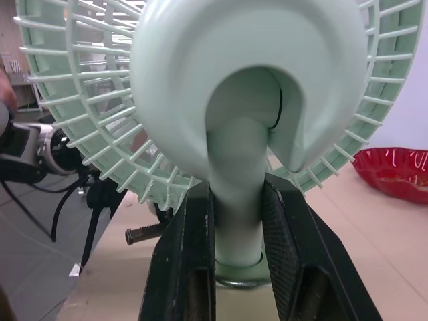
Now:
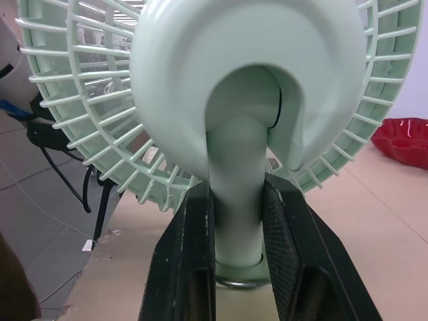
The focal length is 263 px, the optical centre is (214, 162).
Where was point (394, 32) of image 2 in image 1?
moved
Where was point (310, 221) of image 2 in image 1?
on the gripper
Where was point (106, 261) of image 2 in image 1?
[81, 307]
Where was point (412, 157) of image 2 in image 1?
[396, 190]
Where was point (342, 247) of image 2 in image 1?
on the gripper
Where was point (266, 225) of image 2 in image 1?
on the gripper
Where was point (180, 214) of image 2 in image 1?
on the gripper
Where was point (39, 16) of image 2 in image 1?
moved
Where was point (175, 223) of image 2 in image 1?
on the gripper
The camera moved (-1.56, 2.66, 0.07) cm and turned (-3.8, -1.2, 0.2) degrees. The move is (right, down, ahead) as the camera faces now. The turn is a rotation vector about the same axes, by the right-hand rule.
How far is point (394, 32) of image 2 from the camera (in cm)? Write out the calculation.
Same point in image 1: it moved, so can't triangulate
Depth ~ 8.8 cm
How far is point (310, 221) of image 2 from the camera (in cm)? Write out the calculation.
Same point in image 1: it moves with the camera, so can't triangulate
Depth ~ 6.4 cm
